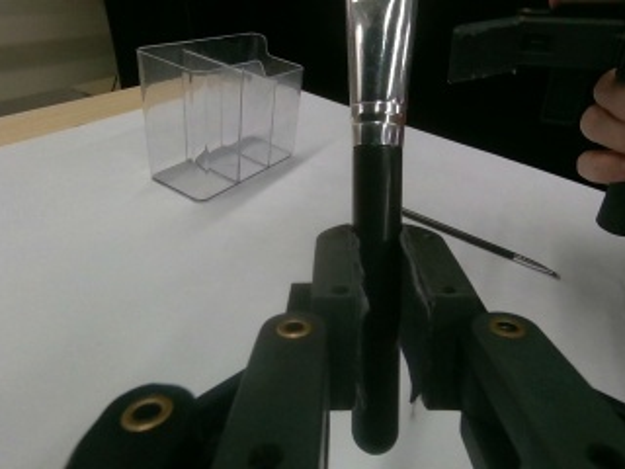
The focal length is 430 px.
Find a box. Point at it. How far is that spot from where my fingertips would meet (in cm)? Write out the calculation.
Where the fingertips would meet: pixel (372, 263), depth ≈ 11.4 cm
Box: pixel (219, 88), depth ≈ 28.9 cm
Ahead = object depth - fingertip depth = 28.9 - 11.4 = 17.5 cm
Right of the fingertips ≈ -8.9 cm
Down from the fingertips ≈ -10.7 cm
Distance = sqrt(ahead^2 + right^2 + down^2) = sqrt(17.5^2 + (-8.9)^2 + (-10.7)^2) = 22.4 cm
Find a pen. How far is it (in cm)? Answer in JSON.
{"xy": [512, 255], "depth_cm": 33.6}
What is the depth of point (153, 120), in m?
0.31
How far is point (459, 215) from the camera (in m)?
0.38
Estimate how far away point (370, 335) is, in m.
0.09
